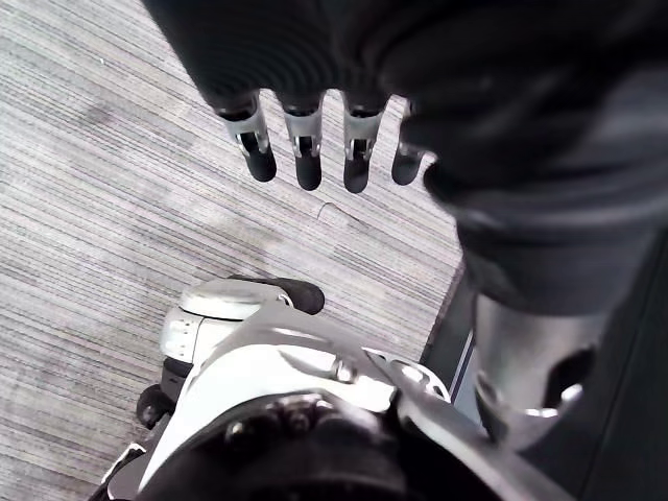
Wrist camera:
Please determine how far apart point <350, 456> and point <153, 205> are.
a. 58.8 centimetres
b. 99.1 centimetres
a
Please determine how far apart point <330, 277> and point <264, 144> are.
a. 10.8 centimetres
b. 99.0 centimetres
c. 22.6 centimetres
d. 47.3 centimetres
d
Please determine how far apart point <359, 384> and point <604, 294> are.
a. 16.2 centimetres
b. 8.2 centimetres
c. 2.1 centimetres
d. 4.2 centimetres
b
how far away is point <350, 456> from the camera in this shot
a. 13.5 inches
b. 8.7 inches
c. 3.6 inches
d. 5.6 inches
c
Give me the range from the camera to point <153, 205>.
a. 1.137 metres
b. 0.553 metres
b
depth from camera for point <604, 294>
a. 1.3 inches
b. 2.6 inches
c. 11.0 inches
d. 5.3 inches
b
